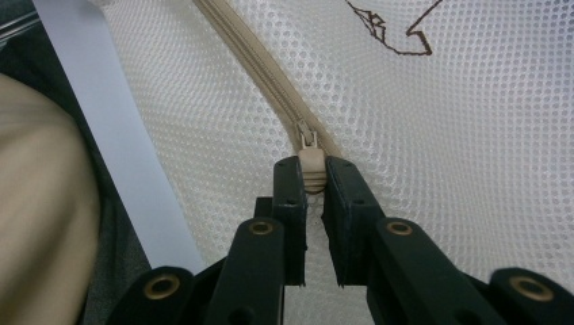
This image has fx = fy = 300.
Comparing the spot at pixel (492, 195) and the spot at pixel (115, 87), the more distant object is the spot at pixel (115, 87).
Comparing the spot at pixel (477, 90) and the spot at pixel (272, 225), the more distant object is the spot at pixel (477, 90).
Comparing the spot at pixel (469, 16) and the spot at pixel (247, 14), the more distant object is the spot at pixel (469, 16).
